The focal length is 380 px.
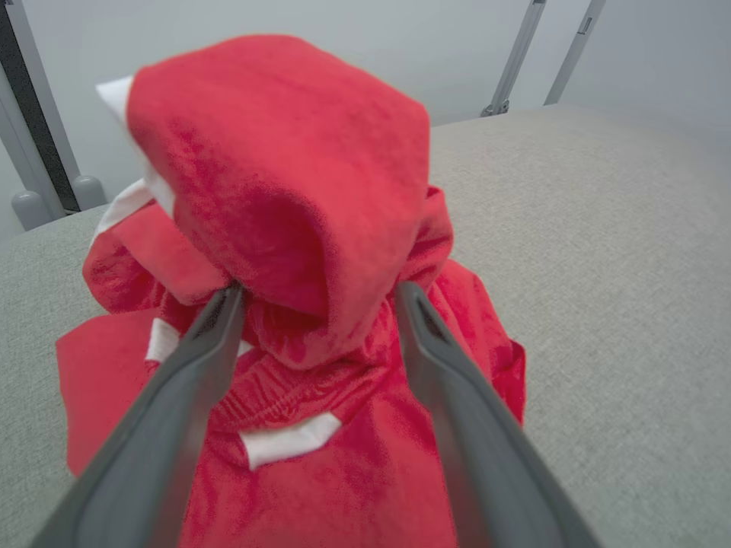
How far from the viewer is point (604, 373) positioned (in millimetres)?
253

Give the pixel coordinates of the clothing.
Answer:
[295, 151]

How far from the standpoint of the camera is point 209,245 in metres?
0.090

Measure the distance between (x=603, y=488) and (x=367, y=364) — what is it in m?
0.156

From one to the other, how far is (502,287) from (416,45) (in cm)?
69.0

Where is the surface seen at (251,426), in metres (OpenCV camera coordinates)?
(-0.041, 0.054, 0.129)

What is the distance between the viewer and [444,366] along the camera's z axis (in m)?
0.081

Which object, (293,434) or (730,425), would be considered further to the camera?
(730,425)

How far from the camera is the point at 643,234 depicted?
0.384 m

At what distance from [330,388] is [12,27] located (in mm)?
559

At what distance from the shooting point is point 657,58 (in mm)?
784

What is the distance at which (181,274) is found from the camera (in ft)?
0.373

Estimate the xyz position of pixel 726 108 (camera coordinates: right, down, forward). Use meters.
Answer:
(0.675, -0.311, 0.728)

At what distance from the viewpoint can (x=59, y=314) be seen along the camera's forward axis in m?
0.222

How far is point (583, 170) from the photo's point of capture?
1.537ft

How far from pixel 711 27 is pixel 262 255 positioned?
100.1 cm

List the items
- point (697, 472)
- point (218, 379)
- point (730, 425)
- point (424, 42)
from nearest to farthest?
point (218, 379) < point (697, 472) < point (730, 425) < point (424, 42)

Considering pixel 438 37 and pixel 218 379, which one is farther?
pixel 438 37
